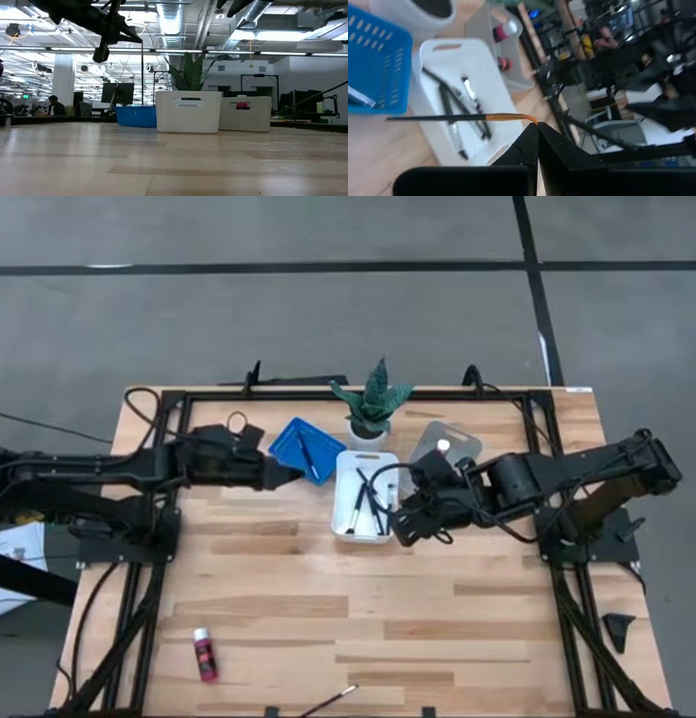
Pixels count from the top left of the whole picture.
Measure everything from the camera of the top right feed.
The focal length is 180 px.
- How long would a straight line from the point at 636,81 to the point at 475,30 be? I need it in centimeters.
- 32.5 cm
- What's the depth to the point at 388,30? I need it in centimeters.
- 21.4 cm
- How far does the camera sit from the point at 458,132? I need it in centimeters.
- 30.5 cm
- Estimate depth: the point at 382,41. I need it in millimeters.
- 225 mm
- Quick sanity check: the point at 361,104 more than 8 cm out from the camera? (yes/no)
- yes
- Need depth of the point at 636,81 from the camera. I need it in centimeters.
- 28.6 cm
